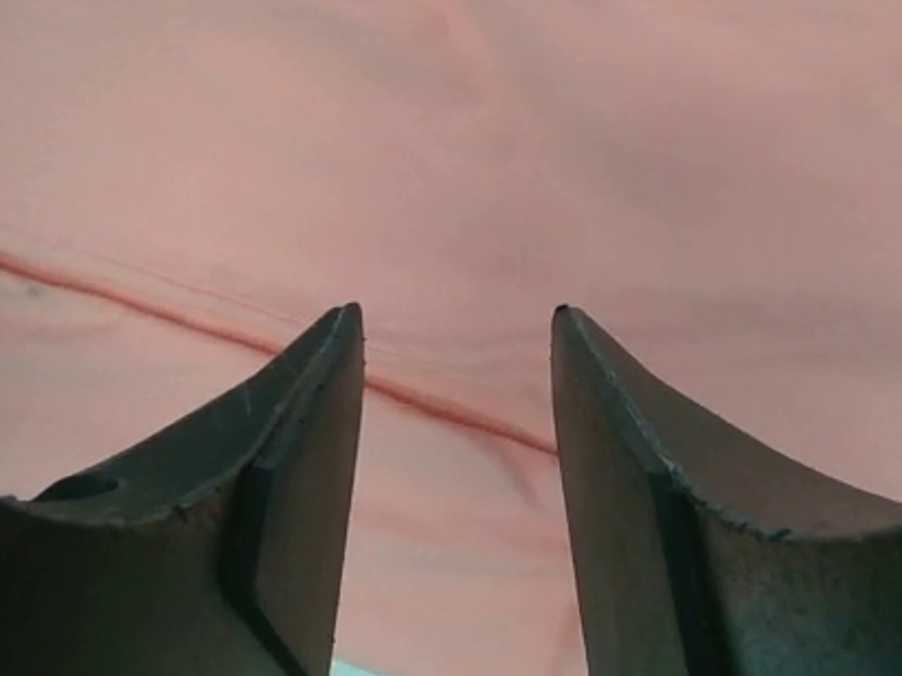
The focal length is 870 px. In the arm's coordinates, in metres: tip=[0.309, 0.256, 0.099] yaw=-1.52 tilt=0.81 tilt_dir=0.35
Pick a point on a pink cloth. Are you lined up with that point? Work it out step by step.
Pink cloth: pixel (82, 137)
Spot straight below the gripper: (551, 260)
Gap right in the picture ~ -0.145 m
Gap up in the picture ~ 0.032 m
Picture right, in the arm's axes = (cos(yaw), sin(yaw)) = (cos(-1.52), sin(-1.52)) = (0.051, -0.999)
Picture up, in the arm's axes = (-sin(yaw), cos(yaw)) = (0.999, 0.051)
Move = gap right * picture right + gap up * picture up = -0.145 * (0.051, -0.999) + 0.032 * (0.999, 0.051) = (0.025, 0.146) m
New position = tip + move = (0.309, 0.256) + (0.025, 0.146) = (0.334, 0.402) m
Distance to move = sqrt(0.025**2 + 0.146**2) = 0.148 m
Lined up (within 0.02 m)? 0.148 >= 0.02, so no
